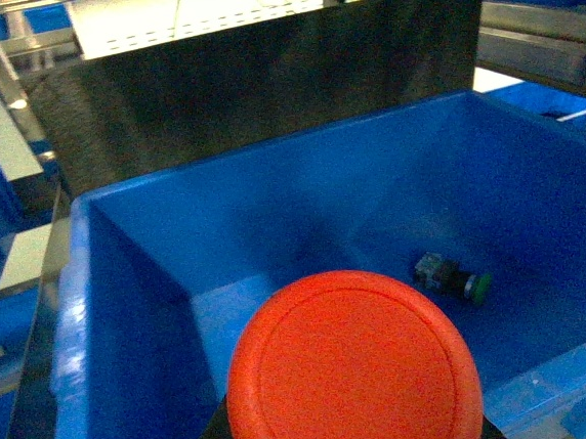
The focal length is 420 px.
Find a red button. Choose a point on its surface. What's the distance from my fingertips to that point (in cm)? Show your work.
Where the fingertips would meet: pixel (333, 348), depth ≈ 10.0 cm
Red button: pixel (354, 394), depth ≈ 6.4 cm
Ahead = object depth − fingertip depth = 6.4 − 10.0 = -3.6 cm
Right of the fingertips ≈ 0.0 cm
Down from the fingertips ≈ -0.1 cm
Total distance = √(ahead² + right² + down²) = √((-3.6)² + 0.0² + (-0.1)²) = 3.6 cm
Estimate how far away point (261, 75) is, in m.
0.410
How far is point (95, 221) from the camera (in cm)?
37.9
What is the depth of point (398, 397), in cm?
6.3
